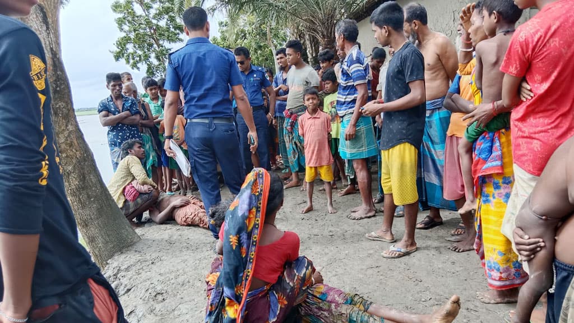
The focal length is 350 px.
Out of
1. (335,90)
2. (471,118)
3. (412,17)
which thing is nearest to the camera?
(471,118)

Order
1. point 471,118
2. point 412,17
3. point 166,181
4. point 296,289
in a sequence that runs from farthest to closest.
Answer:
point 166,181
point 412,17
point 471,118
point 296,289

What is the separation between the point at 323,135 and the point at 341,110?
51 cm

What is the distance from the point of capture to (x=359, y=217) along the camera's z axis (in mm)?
3928

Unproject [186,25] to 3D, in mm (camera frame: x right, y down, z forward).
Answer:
(-924, -1255, 3271)

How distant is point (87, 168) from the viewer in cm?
363

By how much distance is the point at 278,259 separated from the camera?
73.6 inches

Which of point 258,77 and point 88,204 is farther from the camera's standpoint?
point 258,77

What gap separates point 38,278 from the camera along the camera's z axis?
3.30 ft

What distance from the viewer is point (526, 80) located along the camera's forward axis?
1.80m

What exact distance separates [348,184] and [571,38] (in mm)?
3685

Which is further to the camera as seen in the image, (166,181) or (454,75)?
(166,181)

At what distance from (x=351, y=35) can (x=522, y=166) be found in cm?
243

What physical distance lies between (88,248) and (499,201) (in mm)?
4008

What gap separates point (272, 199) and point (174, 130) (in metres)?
4.15

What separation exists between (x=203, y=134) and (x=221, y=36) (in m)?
20.9

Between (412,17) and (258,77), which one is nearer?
(412,17)

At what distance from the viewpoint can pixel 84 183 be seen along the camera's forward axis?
360cm

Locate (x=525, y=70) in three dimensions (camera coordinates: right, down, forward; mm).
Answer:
(1186, -450, 1762)

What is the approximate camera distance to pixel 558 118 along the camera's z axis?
5.60ft

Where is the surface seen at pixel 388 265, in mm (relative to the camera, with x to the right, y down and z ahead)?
(823, 841, 2867)

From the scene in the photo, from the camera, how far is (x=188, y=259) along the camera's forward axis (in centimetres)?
350

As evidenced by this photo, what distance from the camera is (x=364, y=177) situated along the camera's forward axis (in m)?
3.85
